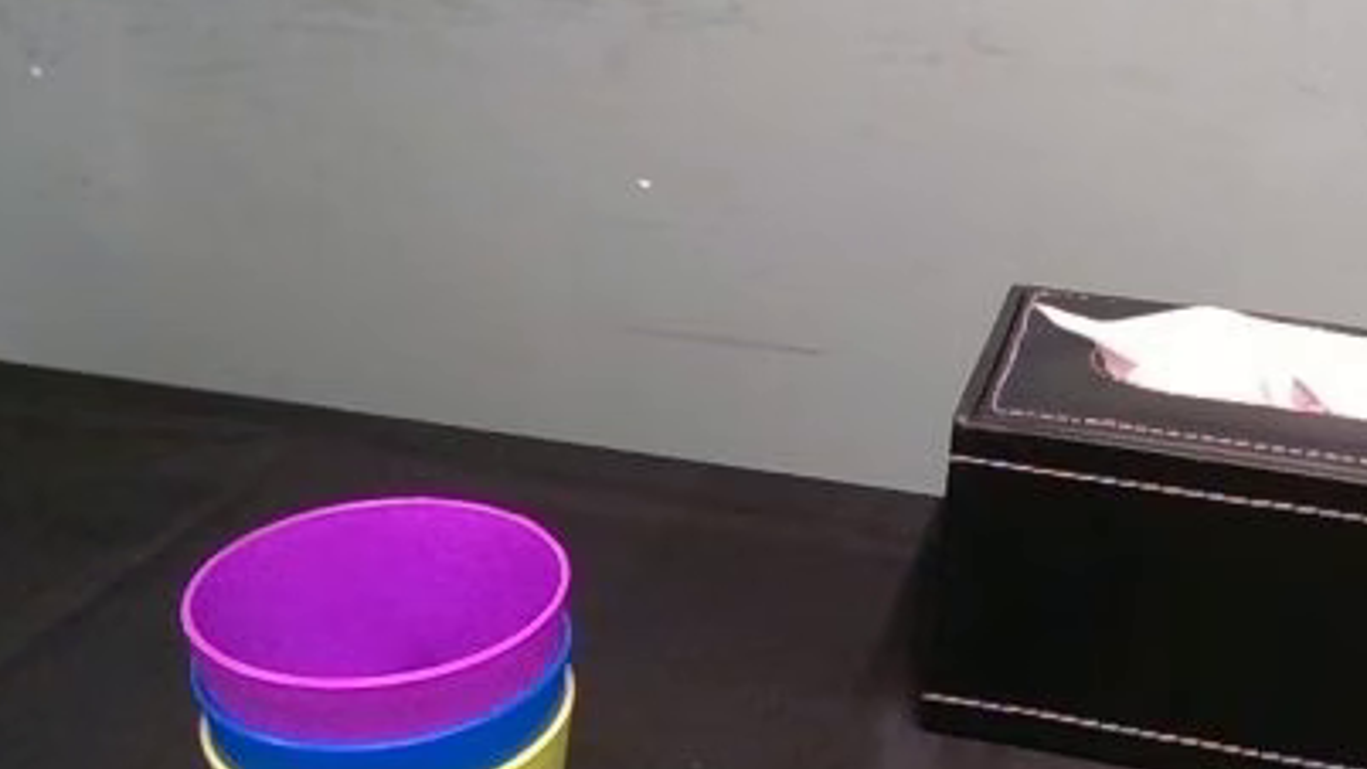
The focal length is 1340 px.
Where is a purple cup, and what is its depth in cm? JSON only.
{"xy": [385, 620], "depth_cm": 26.0}
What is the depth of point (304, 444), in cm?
51.9
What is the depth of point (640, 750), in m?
0.362
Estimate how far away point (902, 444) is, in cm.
79.6
